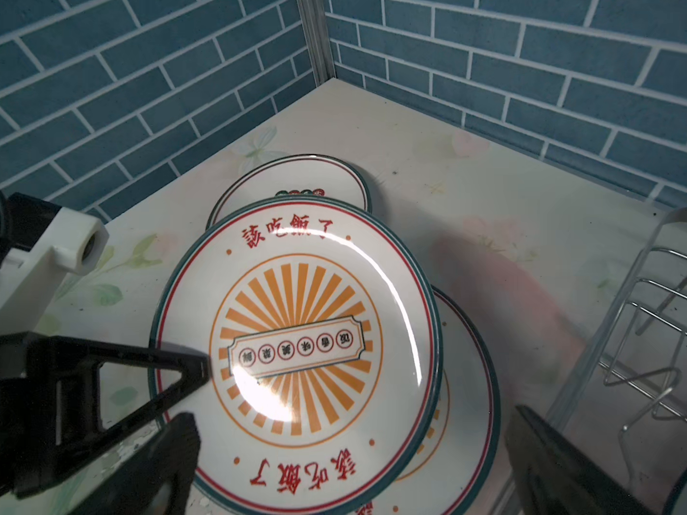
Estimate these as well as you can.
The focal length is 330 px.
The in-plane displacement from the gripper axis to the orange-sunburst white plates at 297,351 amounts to 2.9 centimetres left and 6.3 centimetres down.
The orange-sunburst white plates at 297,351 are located 11.5 centimetres from the end effector's fingertips.
